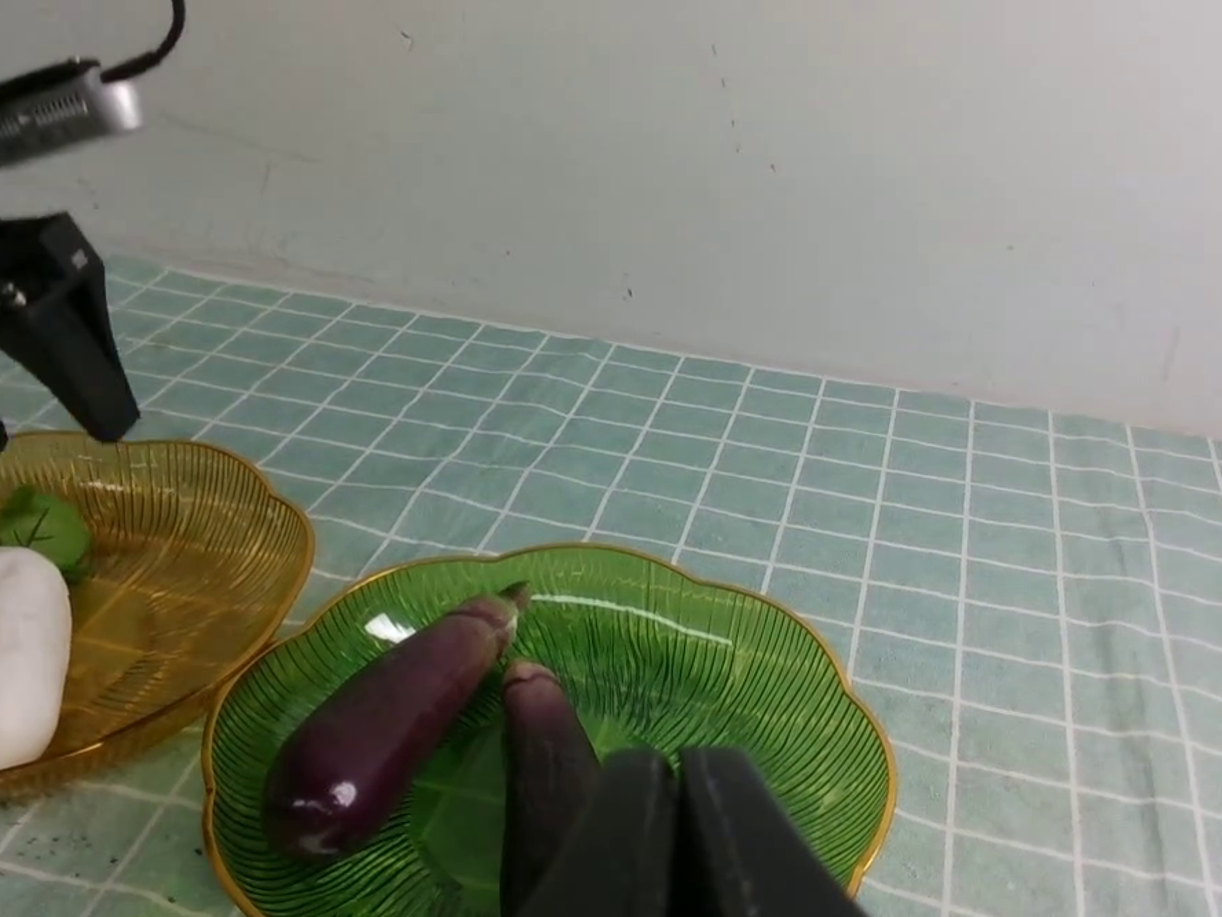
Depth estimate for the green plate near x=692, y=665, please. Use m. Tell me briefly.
Along the camera's viewing axis, the green plate near x=692, y=665 is 0.541m out.
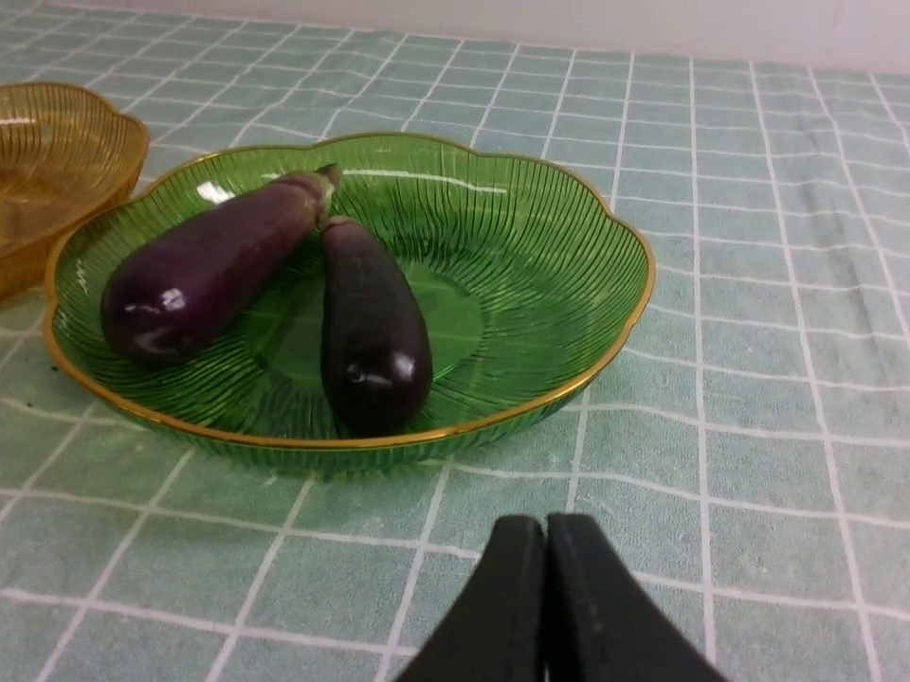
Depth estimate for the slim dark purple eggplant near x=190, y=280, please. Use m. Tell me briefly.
Along the camera's viewing axis, the slim dark purple eggplant near x=190, y=280 is 0.342m out.
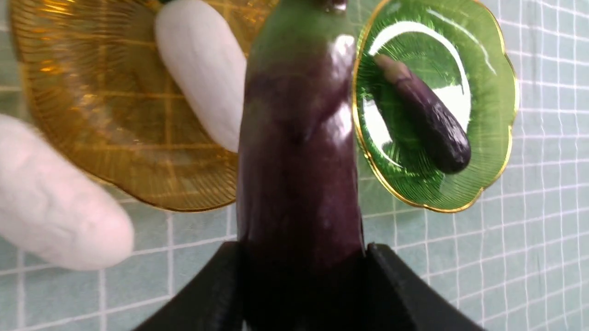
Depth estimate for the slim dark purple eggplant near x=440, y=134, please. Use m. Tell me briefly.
Along the camera's viewing axis, the slim dark purple eggplant near x=440, y=134 is 0.430m out.
